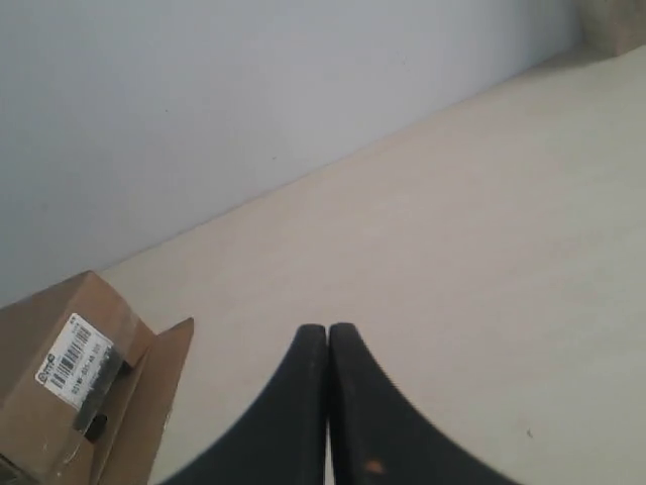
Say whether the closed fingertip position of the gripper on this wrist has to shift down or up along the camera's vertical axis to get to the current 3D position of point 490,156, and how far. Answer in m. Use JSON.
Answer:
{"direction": "up", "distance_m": 0.103}

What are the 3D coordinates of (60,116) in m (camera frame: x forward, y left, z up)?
(0.653, 0.339, 0.137)

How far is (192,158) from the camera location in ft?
2.277

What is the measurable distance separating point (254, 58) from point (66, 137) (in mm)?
277

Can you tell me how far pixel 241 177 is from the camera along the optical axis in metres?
0.713

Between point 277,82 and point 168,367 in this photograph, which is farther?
point 277,82

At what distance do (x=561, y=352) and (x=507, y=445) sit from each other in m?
0.069

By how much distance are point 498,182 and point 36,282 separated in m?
0.711

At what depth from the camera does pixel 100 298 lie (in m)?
0.482

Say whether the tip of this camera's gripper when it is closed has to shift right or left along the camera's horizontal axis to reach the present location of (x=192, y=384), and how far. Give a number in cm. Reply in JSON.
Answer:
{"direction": "left", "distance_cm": 11.8}

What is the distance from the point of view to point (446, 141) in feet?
1.952

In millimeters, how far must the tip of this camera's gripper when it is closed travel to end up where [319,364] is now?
26

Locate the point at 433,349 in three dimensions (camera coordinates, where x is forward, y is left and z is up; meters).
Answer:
(0.357, -0.081, -0.091)

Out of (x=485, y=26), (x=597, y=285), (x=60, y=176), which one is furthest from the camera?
(x=60, y=176)

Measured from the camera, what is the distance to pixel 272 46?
618 mm

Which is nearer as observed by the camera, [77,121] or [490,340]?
[490,340]

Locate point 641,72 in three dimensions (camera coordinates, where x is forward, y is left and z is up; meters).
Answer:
(0.522, -0.333, 0.156)

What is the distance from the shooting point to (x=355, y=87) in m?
0.650

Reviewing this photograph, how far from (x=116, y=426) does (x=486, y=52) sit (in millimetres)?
587

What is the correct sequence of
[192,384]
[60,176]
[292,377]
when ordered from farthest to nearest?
[60,176] → [192,384] → [292,377]

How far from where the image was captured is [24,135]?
0.665m

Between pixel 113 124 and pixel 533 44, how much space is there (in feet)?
1.809

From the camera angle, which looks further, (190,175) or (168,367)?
(190,175)

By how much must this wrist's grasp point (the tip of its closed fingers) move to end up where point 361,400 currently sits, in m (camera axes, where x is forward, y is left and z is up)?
(-0.038, -0.005, 0.004)

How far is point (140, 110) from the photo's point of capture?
2.146 ft

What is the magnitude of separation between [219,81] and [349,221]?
25.6cm

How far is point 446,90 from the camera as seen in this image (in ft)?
2.160
